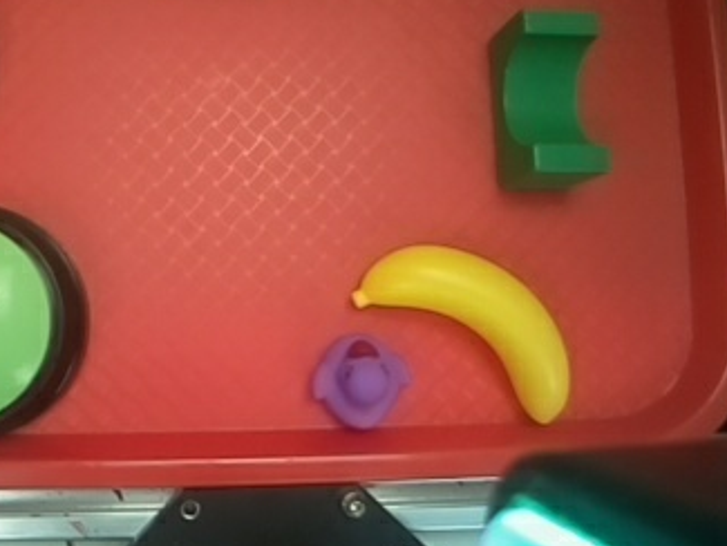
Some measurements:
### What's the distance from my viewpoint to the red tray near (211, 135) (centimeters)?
28.5 centimeters.

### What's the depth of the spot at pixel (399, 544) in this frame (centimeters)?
27.8 centimeters.

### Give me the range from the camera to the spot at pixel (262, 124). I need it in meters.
0.290 meters.

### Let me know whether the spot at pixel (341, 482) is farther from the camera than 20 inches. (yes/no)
No.

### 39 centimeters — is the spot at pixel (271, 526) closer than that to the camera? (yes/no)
Yes.

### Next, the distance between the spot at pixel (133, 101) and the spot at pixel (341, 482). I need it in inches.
6.5 inches.

